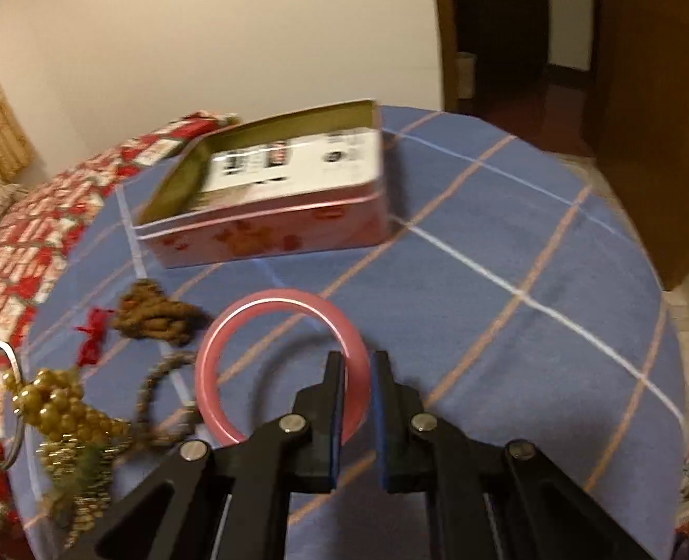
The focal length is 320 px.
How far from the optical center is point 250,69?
118.5 cm

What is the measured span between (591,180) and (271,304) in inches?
59.75

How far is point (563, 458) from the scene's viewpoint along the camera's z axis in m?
0.10

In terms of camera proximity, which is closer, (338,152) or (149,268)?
(149,268)

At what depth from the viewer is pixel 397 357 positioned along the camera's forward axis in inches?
6.17

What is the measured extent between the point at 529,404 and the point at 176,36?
5.807 feet

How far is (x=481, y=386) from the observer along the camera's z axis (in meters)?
0.14

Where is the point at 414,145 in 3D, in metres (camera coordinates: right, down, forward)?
(0.064, -0.124, 0.271)

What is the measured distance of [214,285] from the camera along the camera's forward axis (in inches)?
8.51

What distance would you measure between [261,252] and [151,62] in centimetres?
172.6

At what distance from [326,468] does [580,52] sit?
336.7 cm

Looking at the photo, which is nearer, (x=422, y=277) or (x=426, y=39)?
(x=422, y=277)

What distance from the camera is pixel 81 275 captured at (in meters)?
0.26

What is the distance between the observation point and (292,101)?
1.30 m

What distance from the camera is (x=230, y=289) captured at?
21.1cm

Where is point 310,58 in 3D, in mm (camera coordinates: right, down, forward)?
(-149, -942, 1121)

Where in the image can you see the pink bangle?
(237, 342)

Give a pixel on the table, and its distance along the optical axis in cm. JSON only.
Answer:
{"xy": [519, 248], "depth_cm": 17.7}
